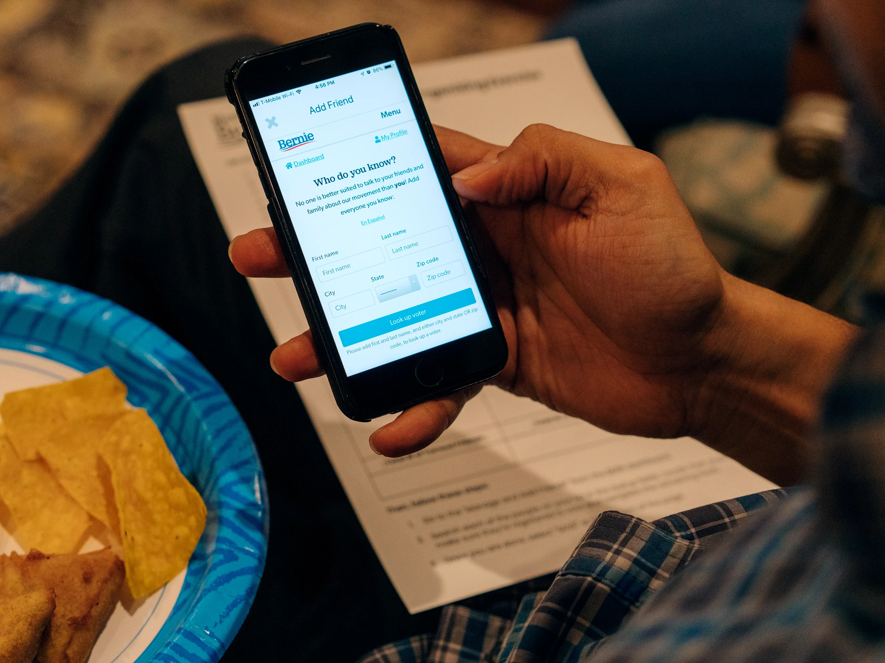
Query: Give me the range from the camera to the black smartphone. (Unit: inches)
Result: 14.4 in
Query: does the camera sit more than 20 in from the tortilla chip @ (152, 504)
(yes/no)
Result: no
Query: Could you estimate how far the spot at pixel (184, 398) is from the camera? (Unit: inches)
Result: 14.4 in
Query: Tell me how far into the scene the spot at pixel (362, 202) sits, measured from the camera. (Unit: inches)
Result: 14.4 in
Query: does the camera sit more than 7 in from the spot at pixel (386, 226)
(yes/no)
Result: yes
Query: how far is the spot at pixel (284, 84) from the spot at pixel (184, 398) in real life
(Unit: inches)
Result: 5.1 in
